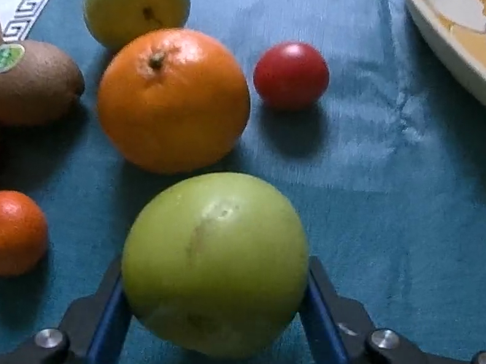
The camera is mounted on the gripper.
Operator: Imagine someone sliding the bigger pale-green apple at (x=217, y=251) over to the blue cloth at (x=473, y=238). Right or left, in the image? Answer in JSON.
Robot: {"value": "right"}
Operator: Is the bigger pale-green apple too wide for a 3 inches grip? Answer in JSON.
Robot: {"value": false}
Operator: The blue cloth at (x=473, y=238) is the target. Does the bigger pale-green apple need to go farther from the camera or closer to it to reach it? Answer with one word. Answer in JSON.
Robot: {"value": "farther"}
